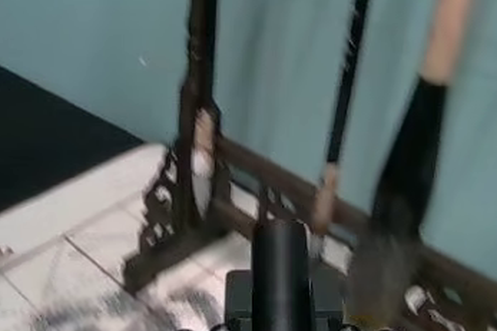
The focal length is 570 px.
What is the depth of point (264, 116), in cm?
45.1
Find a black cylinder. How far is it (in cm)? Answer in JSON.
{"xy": [281, 295], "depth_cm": 15.4}
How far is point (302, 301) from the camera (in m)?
0.15
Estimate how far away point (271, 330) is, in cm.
14.8
